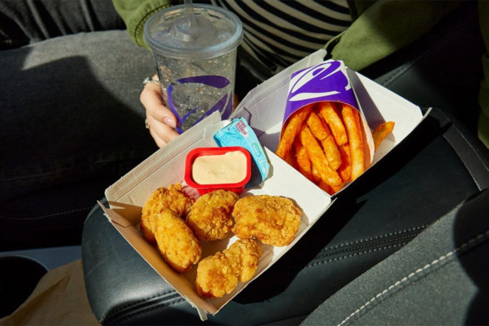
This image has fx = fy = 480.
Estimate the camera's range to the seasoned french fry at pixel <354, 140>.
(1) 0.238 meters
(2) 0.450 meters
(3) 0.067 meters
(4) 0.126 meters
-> (2)
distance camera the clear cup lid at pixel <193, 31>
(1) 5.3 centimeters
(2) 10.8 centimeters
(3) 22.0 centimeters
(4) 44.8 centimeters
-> (4)
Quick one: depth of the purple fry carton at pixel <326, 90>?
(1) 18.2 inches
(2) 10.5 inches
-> (1)
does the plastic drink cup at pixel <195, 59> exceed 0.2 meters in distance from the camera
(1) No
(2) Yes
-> (2)
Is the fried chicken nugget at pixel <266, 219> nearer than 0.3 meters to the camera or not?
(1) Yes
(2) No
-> (2)
